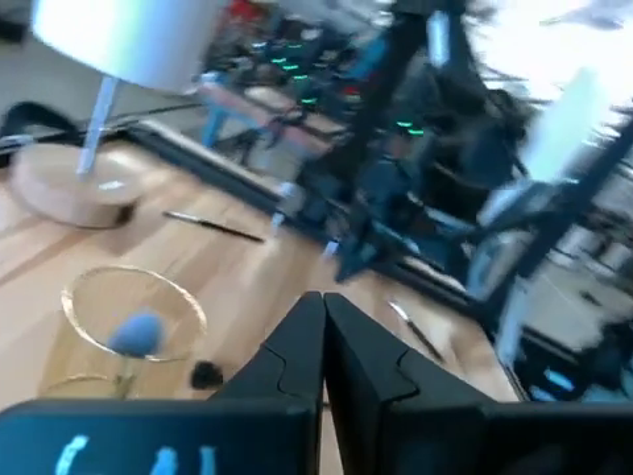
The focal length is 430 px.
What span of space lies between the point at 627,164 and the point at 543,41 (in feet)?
11.010

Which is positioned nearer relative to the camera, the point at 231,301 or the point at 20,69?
the point at 231,301

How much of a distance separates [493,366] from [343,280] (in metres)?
0.315

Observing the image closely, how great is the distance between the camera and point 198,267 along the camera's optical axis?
49.6 centimetres

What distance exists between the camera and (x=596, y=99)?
304.1 centimetres

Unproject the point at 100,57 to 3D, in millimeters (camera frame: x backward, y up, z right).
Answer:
(-381, 166, -199)

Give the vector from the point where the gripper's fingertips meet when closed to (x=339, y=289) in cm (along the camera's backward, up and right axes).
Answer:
(-51.2, -5.5, 2.9)

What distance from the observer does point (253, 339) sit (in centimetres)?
42.8

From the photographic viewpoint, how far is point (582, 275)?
142.38 inches

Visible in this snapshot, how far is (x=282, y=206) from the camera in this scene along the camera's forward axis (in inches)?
29.60

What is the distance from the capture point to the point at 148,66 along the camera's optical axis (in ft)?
1.318

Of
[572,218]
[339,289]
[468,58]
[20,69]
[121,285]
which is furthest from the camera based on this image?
[20,69]

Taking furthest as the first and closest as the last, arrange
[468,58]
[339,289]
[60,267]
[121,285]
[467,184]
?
1. [339,289]
2. [468,58]
3. [467,184]
4. [60,267]
5. [121,285]

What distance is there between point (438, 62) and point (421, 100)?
0.203ft

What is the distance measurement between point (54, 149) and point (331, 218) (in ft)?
1.413

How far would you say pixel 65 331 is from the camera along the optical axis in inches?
8.35

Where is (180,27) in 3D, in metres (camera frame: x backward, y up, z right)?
(-0.402, 0.201, -0.131)

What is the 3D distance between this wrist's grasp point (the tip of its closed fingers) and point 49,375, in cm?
21.4

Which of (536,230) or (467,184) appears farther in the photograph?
(536,230)

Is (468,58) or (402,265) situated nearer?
(468,58)

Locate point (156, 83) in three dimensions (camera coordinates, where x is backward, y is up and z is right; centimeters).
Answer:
(-41.6, 15.3, -16.0)

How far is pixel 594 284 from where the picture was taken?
3.458m

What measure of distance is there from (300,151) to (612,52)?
9.456ft

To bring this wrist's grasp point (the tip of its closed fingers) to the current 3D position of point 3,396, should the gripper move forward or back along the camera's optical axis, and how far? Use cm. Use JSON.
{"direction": "forward", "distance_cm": 14.3}

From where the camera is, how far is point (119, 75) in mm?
395

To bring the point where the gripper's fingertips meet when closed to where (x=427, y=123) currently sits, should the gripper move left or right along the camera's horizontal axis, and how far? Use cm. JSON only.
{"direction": "right", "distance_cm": 12.1}

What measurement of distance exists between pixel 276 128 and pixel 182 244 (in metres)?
1.373
